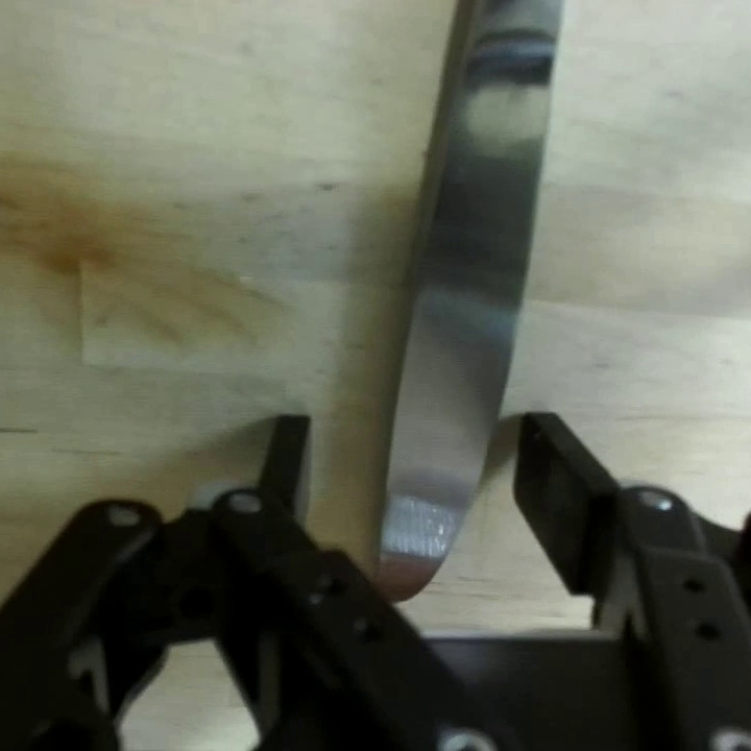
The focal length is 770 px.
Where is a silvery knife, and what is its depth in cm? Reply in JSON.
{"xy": [473, 240], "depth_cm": 14.1}
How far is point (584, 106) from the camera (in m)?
0.13
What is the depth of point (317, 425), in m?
0.17
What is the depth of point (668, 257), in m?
0.15
